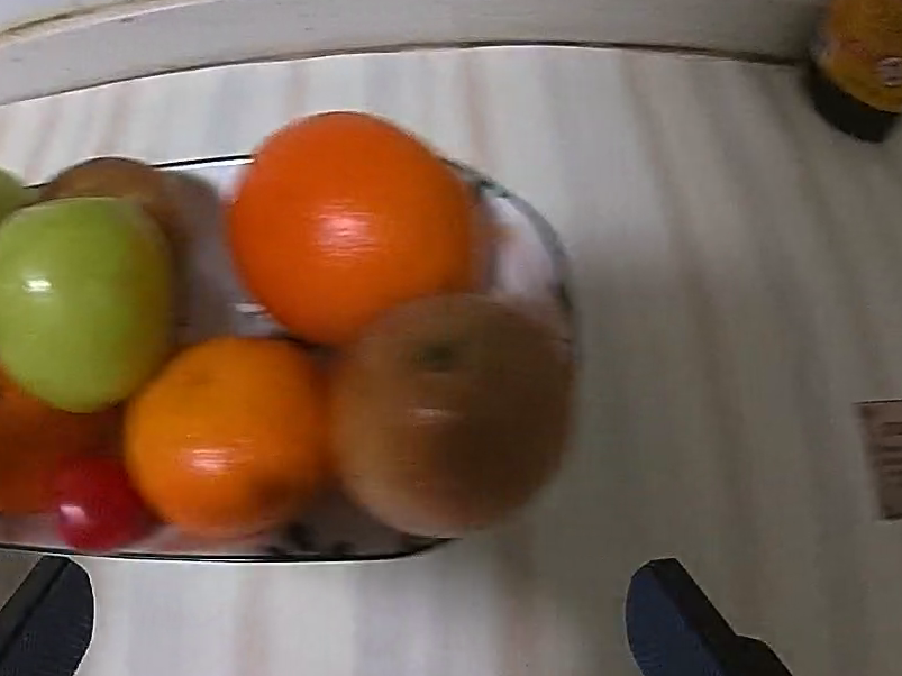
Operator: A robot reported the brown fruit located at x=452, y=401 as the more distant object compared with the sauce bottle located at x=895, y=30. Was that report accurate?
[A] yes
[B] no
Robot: B
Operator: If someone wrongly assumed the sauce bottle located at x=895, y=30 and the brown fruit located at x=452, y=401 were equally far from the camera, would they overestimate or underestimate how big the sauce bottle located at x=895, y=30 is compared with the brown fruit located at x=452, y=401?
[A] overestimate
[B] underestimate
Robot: B
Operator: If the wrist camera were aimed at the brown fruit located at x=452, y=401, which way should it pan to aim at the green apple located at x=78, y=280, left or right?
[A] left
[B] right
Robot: A
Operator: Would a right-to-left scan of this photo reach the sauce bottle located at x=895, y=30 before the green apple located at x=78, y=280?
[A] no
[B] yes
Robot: B
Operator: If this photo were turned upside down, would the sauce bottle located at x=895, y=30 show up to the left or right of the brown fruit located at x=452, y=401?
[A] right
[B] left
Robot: B
